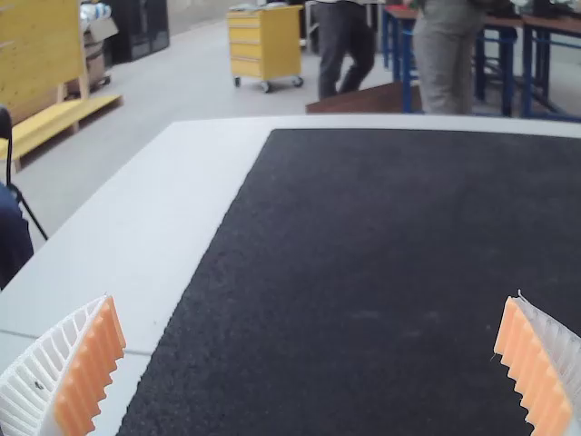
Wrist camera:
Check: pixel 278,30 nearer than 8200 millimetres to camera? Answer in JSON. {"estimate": true}
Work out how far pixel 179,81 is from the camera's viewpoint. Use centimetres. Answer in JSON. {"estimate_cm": 533.8}
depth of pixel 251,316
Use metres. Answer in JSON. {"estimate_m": 0.446}
